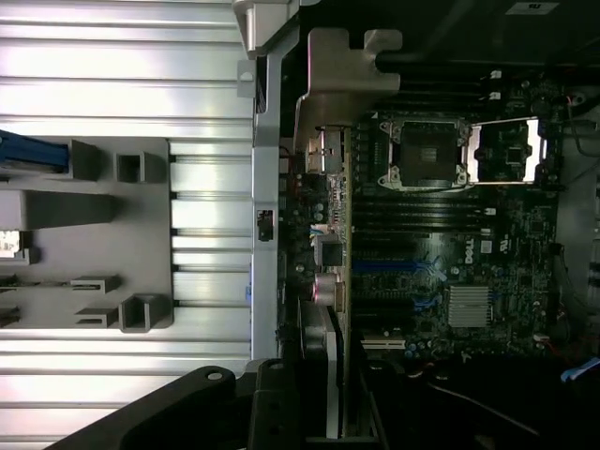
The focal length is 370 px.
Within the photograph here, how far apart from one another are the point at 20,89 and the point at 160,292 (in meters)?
0.264

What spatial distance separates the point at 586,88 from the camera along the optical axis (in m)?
0.394

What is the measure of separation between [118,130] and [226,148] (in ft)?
0.385

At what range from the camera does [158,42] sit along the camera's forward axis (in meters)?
0.385

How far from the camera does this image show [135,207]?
39.4 centimetres

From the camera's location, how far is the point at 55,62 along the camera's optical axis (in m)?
0.387

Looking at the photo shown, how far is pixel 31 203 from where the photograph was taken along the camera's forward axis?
259 millimetres

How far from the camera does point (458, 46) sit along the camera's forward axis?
1.098 feet

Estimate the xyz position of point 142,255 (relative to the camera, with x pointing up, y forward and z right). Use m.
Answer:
(-0.028, 0.398, -0.169)

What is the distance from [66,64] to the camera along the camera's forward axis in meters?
0.387

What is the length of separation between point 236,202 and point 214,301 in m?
0.111

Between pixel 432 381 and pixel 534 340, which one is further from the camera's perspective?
pixel 534 340

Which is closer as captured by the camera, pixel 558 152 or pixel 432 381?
pixel 432 381

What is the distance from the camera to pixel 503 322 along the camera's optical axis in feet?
1.299

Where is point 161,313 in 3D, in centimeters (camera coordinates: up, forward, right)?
(-9.1, 39.7, -14.8)

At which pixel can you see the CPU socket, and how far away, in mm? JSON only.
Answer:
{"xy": [422, 151], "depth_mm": 378}

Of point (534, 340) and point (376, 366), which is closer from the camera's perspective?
point (376, 366)

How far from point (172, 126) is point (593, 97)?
454 mm
